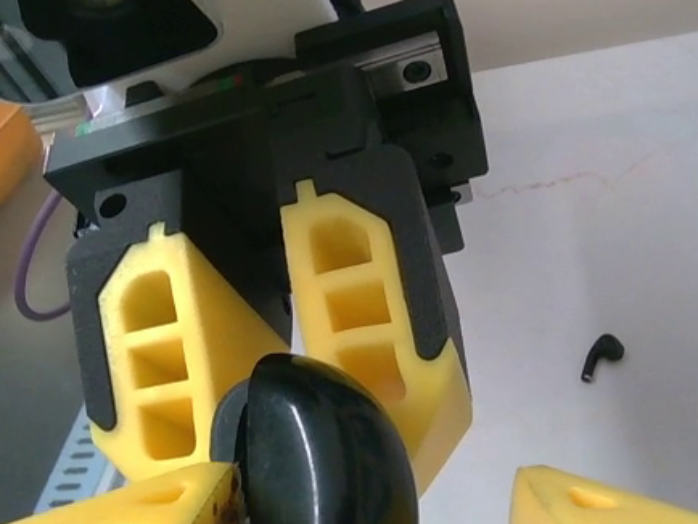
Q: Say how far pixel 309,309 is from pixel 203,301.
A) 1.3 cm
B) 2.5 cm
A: B
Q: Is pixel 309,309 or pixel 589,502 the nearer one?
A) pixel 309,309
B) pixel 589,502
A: B
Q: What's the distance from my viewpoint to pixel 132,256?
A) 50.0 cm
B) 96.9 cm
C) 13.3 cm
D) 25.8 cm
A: C
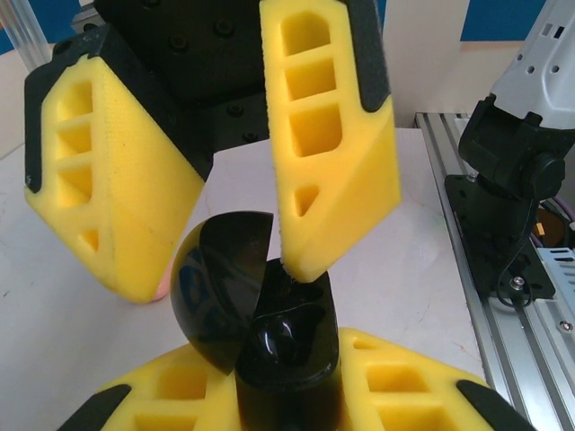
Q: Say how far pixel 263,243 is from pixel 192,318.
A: 2.1 cm
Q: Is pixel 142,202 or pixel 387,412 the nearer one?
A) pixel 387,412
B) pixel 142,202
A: A
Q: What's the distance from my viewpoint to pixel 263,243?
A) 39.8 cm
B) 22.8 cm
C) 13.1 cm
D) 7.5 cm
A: D
